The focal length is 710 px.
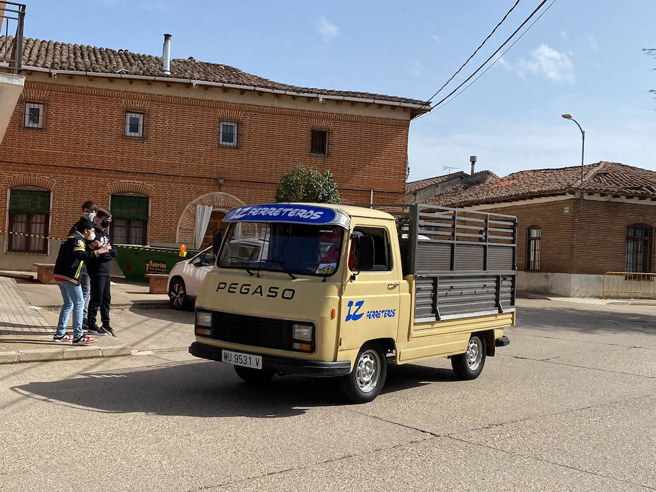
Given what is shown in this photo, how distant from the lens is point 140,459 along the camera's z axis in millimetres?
4981

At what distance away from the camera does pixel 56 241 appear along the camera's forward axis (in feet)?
77.4

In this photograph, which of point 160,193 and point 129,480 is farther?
point 160,193

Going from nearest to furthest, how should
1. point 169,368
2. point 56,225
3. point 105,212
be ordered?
point 169,368 → point 105,212 → point 56,225

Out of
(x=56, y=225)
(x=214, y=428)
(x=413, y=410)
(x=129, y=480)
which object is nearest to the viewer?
(x=129, y=480)

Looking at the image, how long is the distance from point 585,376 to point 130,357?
6.17m

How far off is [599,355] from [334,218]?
6.81 metres

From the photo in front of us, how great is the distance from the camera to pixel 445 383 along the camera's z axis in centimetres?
864

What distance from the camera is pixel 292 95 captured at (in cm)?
2541

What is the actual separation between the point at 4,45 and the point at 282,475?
11.0 metres

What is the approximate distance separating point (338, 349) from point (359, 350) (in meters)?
0.35

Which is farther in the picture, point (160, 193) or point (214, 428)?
point (160, 193)

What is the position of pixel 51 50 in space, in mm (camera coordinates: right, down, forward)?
(-9740, -6878, 25202)

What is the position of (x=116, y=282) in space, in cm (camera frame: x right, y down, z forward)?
(-624, 107, 2112)

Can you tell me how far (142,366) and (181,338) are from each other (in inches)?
111

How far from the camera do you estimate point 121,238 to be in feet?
79.8

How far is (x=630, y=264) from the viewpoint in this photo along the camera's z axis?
29.8 metres

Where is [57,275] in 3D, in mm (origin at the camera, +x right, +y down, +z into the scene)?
(-3681, 398, 9749)

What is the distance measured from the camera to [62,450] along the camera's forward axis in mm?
5114

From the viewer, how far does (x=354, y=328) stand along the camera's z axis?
6844 millimetres

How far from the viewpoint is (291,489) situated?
4459mm

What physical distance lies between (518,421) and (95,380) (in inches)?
178

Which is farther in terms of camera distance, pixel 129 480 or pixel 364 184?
pixel 364 184
